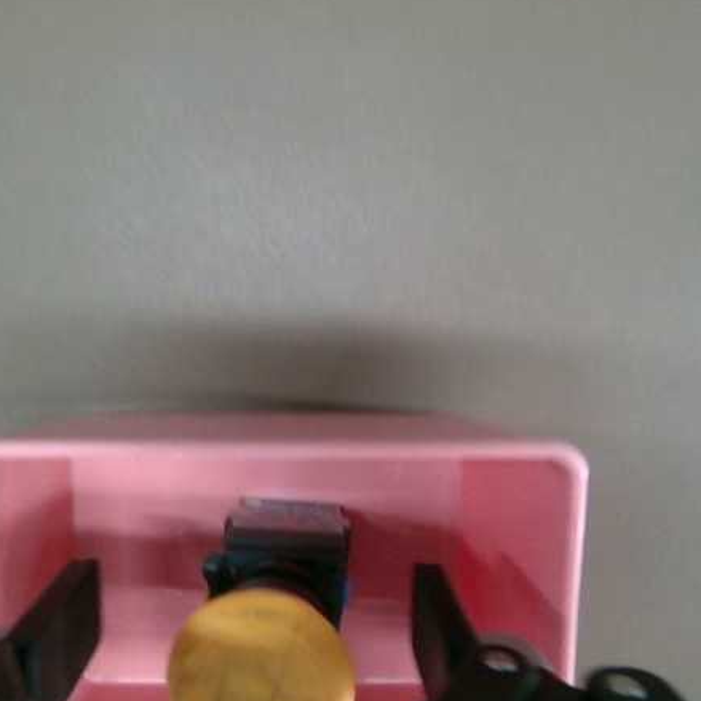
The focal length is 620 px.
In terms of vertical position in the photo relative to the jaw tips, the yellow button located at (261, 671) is further down.
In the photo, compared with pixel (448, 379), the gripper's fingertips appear lower.
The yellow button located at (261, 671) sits 39 millimetres from the gripper's fingertips.
